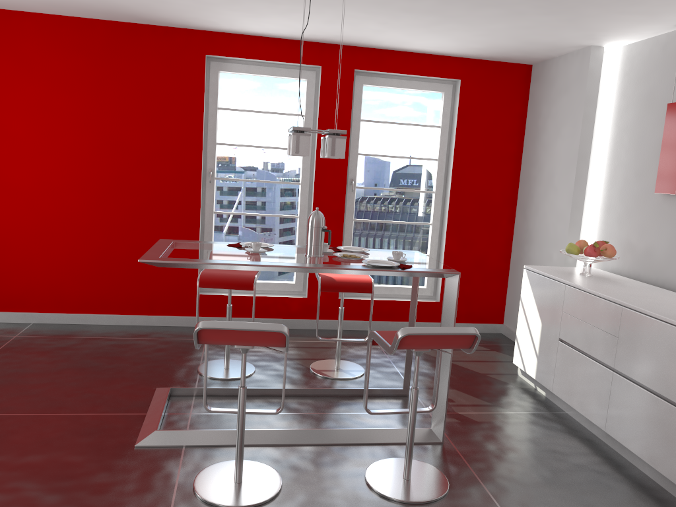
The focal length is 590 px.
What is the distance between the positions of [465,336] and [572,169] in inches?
107

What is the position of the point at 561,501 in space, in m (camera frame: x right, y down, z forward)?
(1.08, 1.20, 2.84)

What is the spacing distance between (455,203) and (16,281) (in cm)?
399

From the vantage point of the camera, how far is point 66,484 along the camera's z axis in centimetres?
269

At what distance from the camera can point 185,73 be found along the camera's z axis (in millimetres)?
5011

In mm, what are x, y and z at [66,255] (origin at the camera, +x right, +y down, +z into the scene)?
(-2359, 14, 5084)

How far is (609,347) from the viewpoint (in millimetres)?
3440

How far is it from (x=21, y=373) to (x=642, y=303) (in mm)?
3964

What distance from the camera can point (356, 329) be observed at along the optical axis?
5596 mm

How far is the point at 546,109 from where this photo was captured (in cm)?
521

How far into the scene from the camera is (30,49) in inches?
189

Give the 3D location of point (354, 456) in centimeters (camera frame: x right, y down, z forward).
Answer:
(9, 109, 314)

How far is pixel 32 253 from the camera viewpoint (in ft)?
16.5

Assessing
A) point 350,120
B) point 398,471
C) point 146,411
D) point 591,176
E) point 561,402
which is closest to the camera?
point 398,471

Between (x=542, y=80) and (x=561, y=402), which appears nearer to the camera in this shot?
(x=561, y=402)

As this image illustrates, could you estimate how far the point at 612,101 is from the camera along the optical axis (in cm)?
461

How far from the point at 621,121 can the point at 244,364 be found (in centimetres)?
351

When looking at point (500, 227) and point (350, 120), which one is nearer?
point (350, 120)

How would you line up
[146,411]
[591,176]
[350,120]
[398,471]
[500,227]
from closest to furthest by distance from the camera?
[398,471]
[146,411]
[591,176]
[350,120]
[500,227]

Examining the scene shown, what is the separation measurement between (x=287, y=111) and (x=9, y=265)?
275 centimetres

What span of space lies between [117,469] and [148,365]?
148cm

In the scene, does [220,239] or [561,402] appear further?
[220,239]

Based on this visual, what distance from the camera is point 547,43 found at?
4.62m
